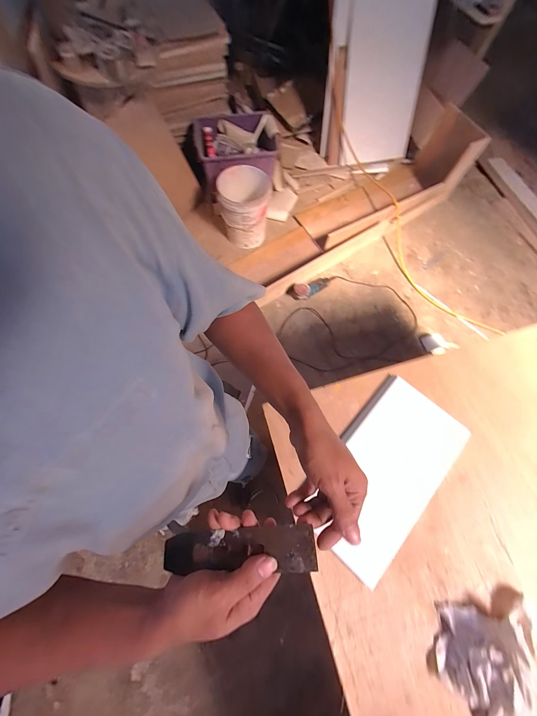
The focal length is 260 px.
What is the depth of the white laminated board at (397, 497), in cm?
56.3
